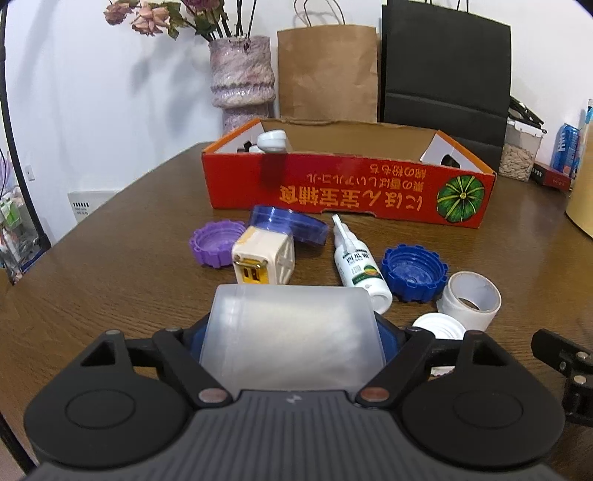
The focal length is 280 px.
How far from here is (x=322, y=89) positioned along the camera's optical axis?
470 mm

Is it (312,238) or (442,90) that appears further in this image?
(442,90)

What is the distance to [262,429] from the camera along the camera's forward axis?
0.048m

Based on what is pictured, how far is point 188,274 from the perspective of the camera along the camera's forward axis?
22.3cm

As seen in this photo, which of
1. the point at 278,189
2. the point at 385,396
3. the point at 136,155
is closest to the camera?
the point at 385,396

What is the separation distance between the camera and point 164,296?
20.1 cm

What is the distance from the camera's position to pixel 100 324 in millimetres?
173

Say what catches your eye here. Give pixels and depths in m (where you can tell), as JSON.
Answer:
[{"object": "red cardboard box", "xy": [348, 192], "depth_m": 0.276}, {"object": "white bottle", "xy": [358, 265], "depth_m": 0.185}, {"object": "frosted white container", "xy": [291, 335]}, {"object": "dark blue cap", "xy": [414, 272], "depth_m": 0.202}, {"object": "purple ribbed cap", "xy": [215, 247], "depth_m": 0.223}, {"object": "cream adapter", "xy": [264, 259], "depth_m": 0.178}]

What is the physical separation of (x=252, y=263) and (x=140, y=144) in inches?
29.24

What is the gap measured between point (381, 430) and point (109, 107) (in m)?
0.959

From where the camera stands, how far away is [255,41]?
40.7 centimetres

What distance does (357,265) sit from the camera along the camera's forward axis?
0.185 meters

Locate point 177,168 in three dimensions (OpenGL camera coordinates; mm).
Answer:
(-217, 144, -463)

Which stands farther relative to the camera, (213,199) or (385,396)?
(213,199)

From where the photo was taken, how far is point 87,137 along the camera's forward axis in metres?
0.706

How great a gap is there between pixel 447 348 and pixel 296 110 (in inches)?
21.14

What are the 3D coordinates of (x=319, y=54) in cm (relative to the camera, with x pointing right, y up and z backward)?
(4.7, 37.2, -43.9)

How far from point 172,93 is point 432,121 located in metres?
0.618
